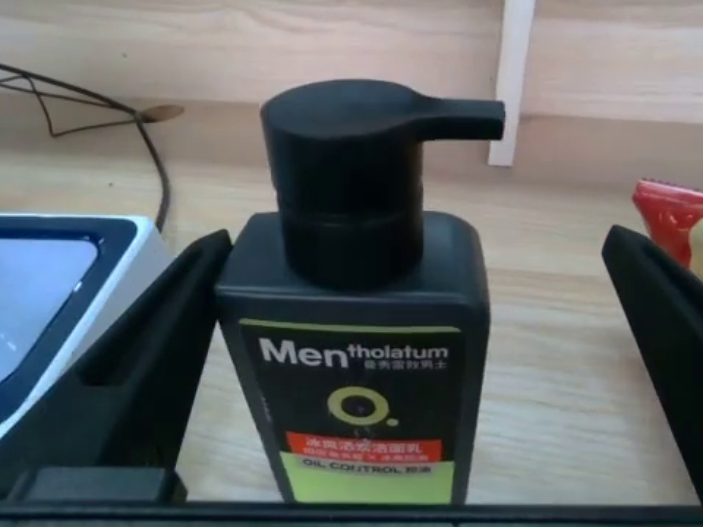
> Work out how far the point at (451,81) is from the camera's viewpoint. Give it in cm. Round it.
~38 cm
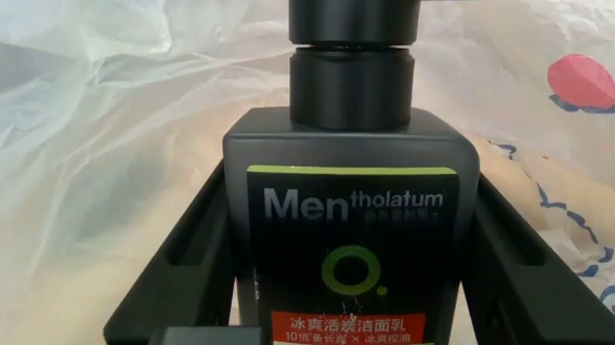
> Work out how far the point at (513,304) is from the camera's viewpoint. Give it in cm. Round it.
~7 cm
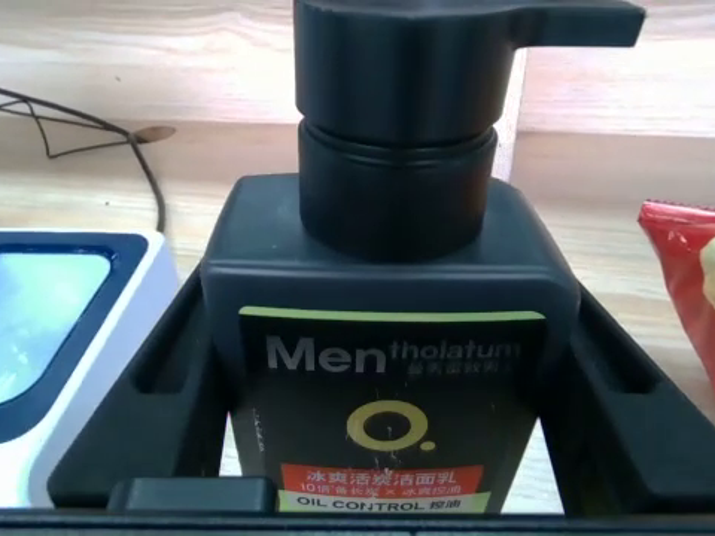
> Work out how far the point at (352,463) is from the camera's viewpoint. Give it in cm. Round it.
~10 cm
